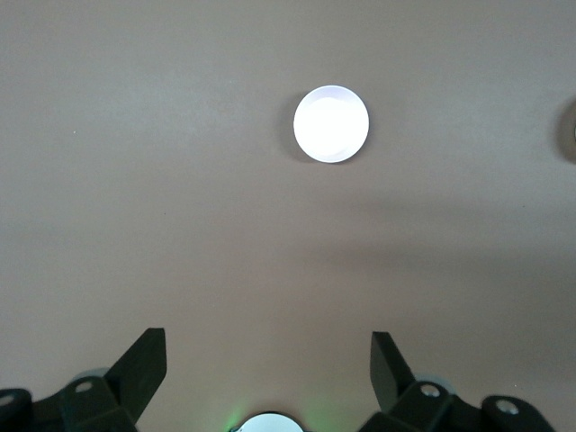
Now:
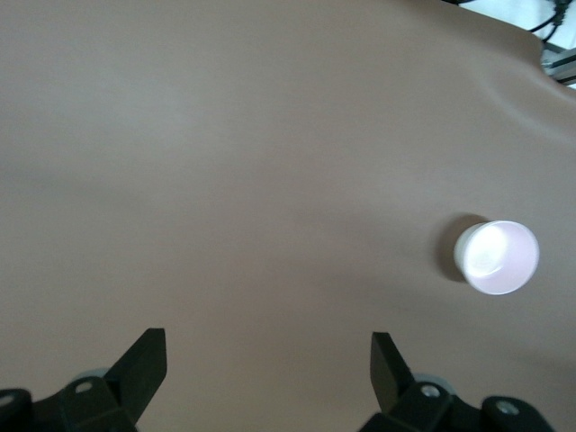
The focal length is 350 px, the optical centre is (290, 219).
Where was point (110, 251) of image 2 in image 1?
[245, 209]
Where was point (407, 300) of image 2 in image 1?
[524, 197]
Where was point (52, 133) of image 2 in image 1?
[178, 116]
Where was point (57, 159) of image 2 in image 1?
[186, 138]
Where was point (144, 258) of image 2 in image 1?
[276, 209]
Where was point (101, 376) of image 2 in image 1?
on the gripper
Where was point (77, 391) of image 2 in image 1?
on the gripper
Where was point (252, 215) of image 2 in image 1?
[364, 148]
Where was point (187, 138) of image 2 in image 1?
[293, 91]
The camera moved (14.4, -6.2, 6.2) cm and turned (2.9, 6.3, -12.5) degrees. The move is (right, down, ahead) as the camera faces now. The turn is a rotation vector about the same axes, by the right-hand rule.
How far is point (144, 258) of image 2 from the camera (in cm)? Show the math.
In image 1: (276, 209)
Lens distortion: small
With the camera's turn undone = (276, 209) rotated by (-2.9, -6.3, 12.5) degrees = (238, 220)
Disparity in x = 238 - 144 = 94 px
Pixels from centre = 238 - 290 = -52 px
Depth = (focal length × move right - pixels from centre × move ahead) / disparity = (350 × 14.4 - (-52) × 6.2) / 94 = (5040 - (-322.4)) / 94 = 5362.4 / 94 = 57.0 cm
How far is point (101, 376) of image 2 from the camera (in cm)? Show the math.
In image 1: it moves with the camera, so can't triangulate
Estimated depth ≈ 11.5 cm
